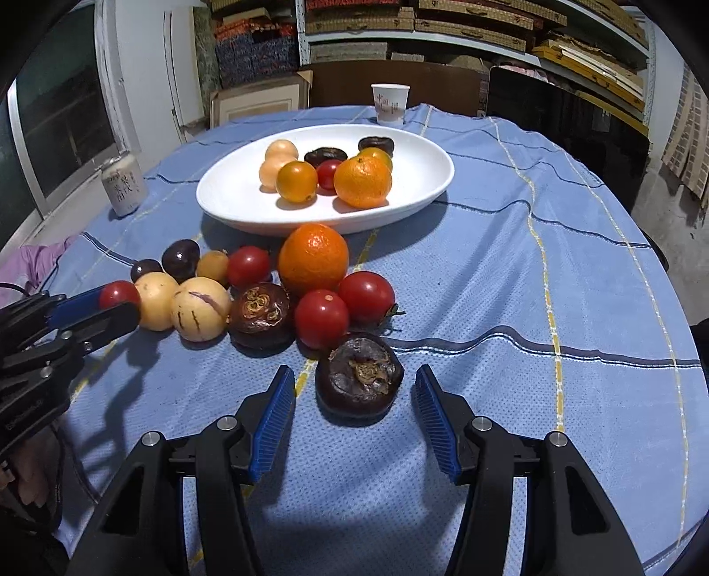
- how far away is the spot at pixel x=281, y=507 from the camera in this shot
1. 14.9 centimetres
2. 9.2 centimetres
- 2. 9.2 centimetres
- how far away is the spot at pixel x=429, y=135 from the camera in this shot
1. 68.0 centimetres
2. 114.3 centimetres
3. 40.5 centimetres
4. 24.1 centimetres
- 3. 40.5 centimetres
- how far away is the spot at pixel x=134, y=196 from the camera in this shot
1. 28.0 centimetres
2. 15.9 centimetres
3. 9.0 centimetres
- 1. 28.0 centimetres
- how far away is the spot at pixel x=342, y=382 from the camera in this shot
1. 11.3 centimetres
2. 2.8 centimetres
3. 5.6 centimetres
- 1. 11.3 centimetres
- how far away is the spot at pixel x=292, y=445 from the camera in this shot
1. 11.3 centimetres
2. 5.9 centimetres
- 1. 11.3 centimetres
- how far away is the spot at pixel x=150, y=403 from the camera in this shot
1. 26.4 centimetres
2. 12.2 centimetres
- 2. 12.2 centimetres
- how about the spot at pixel x=447, y=422, is it farther than 10 centimetres from the camera
1. Yes
2. No
- 2. No
- What's the 3D distance the spot at pixel x=447, y=422 to the spot at pixel x=150, y=403?
1. 6.9 centimetres
2. 10.6 centimetres
3. 16.2 centimetres
4. 24.8 centimetres
- 3. 16.2 centimetres
